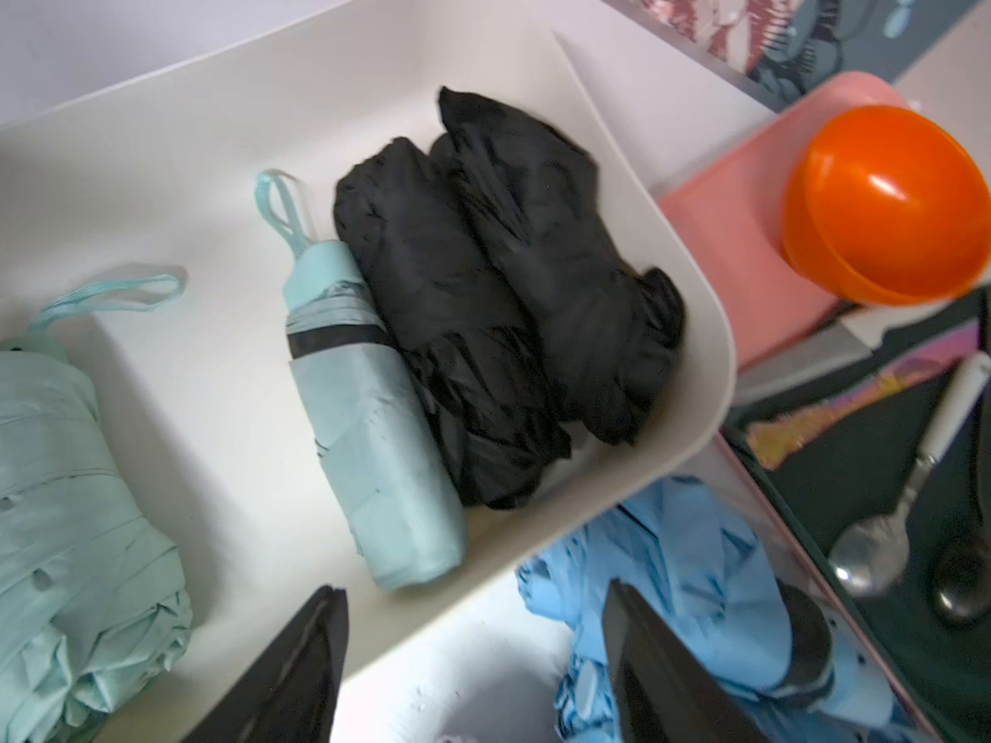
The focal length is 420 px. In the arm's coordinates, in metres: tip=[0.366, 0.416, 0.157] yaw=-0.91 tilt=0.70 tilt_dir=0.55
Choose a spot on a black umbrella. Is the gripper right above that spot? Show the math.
Black umbrella: pixel (486, 309)
Spot straight below the gripper: (456, 544)
Gap right in the picture ≈ 0.011 m
Gap up in the picture ≈ 0.096 m
Picture right, in the arm's axes = (cos(yaw), sin(yaw)) = (cos(-0.91), sin(-0.91)) = (0.614, -0.790)
Picture up, in the arm's axes = (-sin(yaw), cos(yaw)) = (0.790, 0.614)
Move = gap right × picture right + gap up × picture up = 0.011 × (0.614, -0.790) + 0.096 × (0.790, 0.614) = (0.083, 0.050) m
Target = tip + move = (0.366, 0.416) + (0.083, 0.050) = (0.449, 0.466) m
Distance to move = √(0.083² + 0.050²) = 0.097 m
Lined up (within 0.02 m)? 0.097 ≥ 0.02, so no
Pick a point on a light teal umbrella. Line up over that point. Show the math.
Light teal umbrella: pixel (371, 438)
Spot straight below the gripper: (456, 544)
Gap right in the picture ≈ -0.039 m
Gap up in the picture ≈ 0.040 m
Picture right, in the arm's axes = (cos(yaw), sin(yaw)) = (cos(-0.91), sin(-0.91)) = (0.614, -0.790)
Picture up, in the arm's axes = (-sin(yaw), cos(yaw)) = (0.790, 0.614)
Move = gap right × picture right + gap up × picture up = -0.039 × (0.614, -0.790) + 0.040 × (0.790, 0.614) = (0.008, 0.055) m
Target = tip + move = (0.366, 0.416) + (0.008, 0.055) = (0.374, 0.471) m
Distance to move = √(0.008² + 0.055²) = 0.056 m
Lined up before moving (within 0.02 m)? 0.056 ≥ 0.02, so no
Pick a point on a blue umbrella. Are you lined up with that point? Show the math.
Blue umbrella: pixel (699, 579)
Spot straight below the gripper: (456, 544)
Gap right in the picture ≈ 0.106 m
Gap up in the picture ≈ -0.014 m
Picture right, in the arm's axes = (cos(yaw), sin(yaw)) = (cos(-0.91), sin(-0.91)) = (0.614, -0.790)
Picture up, in the arm's axes = (-sin(yaw), cos(yaw)) = (0.790, 0.614)
Move = gap right × picture right + gap up × picture up = 0.106 × (0.614, -0.790) + (-0.014) × (0.790, 0.614) = (0.054, -0.092) m
Target = tip + move = (0.366, 0.416) + (0.054, -0.092) = (0.420, 0.324) m
Distance to move = √(0.054² + (-0.092)²) = 0.107 m
Lined up (within 0.02 m)? 0.107 ≥ 0.02, so no
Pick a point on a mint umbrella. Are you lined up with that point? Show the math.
Mint umbrella: pixel (23, 514)
Spot straight below the gripper: (456, 544)
Gap right in the picture ≈ -0.172 m
Gap up in the picture ≈ 0.011 m
Picture right, in the arm's axes = (cos(yaw), sin(yaw)) = (cos(-0.91), sin(-0.91)) = (0.614, -0.790)
Picture up, in the arm's axes = (-sin(yaw), cos(yaw)) = (0.790, 0.614)
Move = gap right × picture right + gap up × picture up = -0.172 × (0.614, -0.790) + 0.011 × (0.790, 0.614) = (-0.097, 0.143) m
Target = tip + move = (0.366, 0.416) + (-0.097, 0.143) = (0.269, 0.559) m
Distance to move = √((-0.097)² + 0.143²) = 0.173 m
Lined up (within 0.02 m)? 0.173 ≥ 0.02, so no
